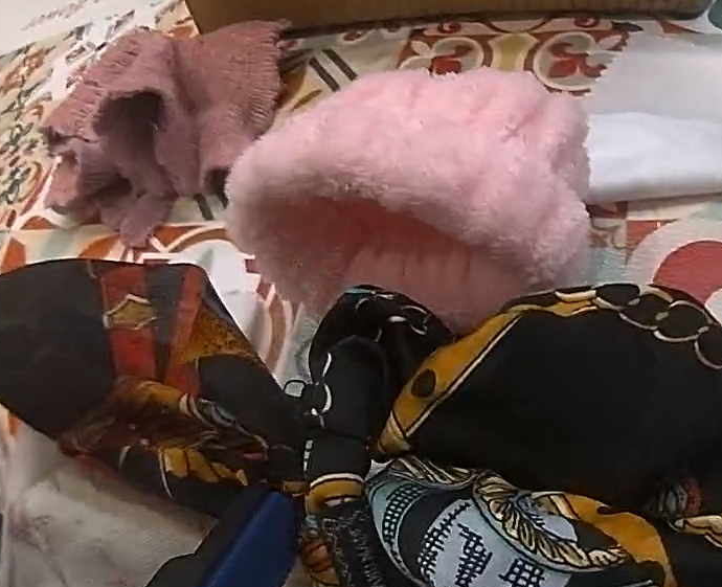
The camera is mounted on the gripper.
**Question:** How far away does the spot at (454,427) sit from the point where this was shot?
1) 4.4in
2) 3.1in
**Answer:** 1

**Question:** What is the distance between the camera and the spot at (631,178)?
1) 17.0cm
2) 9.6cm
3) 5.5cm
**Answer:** 1

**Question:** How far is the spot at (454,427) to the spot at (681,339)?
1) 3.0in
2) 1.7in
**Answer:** 2

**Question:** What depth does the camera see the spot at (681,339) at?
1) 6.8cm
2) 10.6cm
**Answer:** 2

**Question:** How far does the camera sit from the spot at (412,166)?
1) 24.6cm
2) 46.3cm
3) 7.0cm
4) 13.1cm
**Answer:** 4

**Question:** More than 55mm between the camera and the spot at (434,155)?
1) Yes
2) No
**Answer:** 1

